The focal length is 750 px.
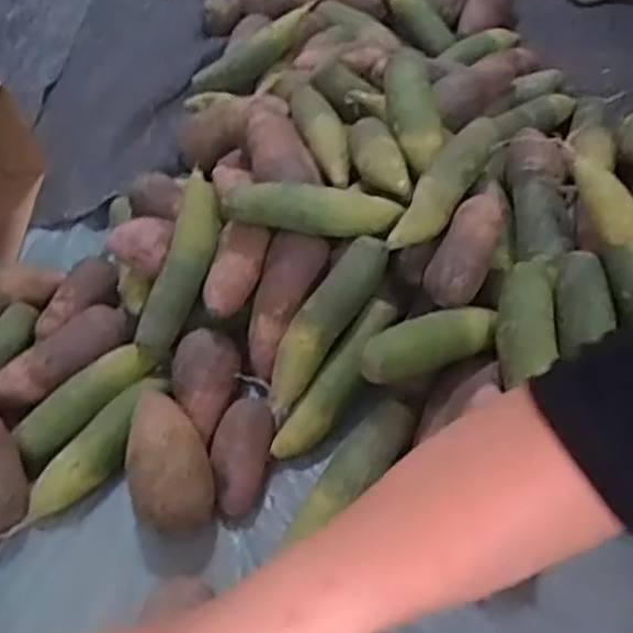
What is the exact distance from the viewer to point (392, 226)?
0.845 metres

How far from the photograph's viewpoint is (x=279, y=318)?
85.1 cm

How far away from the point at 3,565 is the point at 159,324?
30.7 centimetres

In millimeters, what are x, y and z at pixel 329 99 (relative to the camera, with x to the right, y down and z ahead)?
(19, -318, 1096)

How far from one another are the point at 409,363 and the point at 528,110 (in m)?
0.535

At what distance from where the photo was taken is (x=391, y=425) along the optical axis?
77.9cm

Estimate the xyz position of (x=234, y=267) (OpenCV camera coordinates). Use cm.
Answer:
(-9.5, -5.7, 86.7)

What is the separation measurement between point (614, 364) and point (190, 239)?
0.613 meters

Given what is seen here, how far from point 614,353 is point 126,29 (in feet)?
4.910

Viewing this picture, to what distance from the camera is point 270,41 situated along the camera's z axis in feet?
3.941

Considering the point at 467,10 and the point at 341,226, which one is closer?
the point at 341,226

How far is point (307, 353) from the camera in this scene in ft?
2.693

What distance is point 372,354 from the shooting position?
0.749 meters

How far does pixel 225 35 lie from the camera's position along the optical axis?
1383 millimetres

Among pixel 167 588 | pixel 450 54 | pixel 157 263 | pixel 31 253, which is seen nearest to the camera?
pixel 167 588

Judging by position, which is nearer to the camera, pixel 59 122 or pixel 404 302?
pixel 404 302

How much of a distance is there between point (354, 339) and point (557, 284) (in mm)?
224

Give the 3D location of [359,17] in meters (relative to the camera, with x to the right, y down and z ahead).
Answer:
(0.075, -0.527, 1.318)

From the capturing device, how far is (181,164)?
113.1 cm

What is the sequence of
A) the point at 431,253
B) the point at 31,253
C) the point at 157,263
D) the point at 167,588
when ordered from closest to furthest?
the point at 167,588 < the point at 431,253 < the point at 157,263 < the point at 31,253

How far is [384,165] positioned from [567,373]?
1.989 feet

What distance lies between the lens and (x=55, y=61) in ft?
4.536
